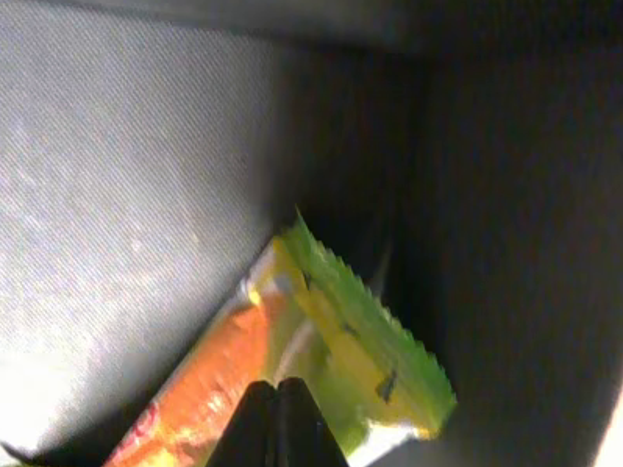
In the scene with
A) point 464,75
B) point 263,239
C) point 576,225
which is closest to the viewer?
point 576,225

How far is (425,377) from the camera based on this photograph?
10.1cm

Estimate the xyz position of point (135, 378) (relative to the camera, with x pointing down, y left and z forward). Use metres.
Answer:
(0.039, 0.048, 0.133)

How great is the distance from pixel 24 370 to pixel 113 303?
0.101 feet

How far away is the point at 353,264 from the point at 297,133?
3.7 centimetres

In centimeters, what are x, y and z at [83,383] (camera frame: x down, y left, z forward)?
(4.0, 6.1, 13.1)

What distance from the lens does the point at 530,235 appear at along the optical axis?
80mm

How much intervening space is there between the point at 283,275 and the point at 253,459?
0.057m

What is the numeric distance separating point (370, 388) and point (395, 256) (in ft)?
0.132

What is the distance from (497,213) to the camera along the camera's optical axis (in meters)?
0.089

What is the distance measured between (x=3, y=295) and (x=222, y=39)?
0.084m

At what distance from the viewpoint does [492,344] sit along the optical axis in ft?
0.287

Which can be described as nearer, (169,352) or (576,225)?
(576,225)

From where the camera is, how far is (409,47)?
11.2 cm

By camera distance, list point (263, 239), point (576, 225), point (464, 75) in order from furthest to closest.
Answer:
point (263, 239) → point (464, 75) → point (576, 225)

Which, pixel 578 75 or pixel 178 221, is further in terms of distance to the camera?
pixel 178 221

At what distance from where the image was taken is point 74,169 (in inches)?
4.64

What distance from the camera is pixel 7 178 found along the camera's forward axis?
116 millimetres

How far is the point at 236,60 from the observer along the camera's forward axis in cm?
11.8

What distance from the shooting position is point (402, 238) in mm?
129

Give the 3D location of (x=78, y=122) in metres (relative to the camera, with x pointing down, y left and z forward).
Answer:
(-0.026, 0.055, 0.116)

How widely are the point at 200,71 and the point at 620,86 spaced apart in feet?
0.279
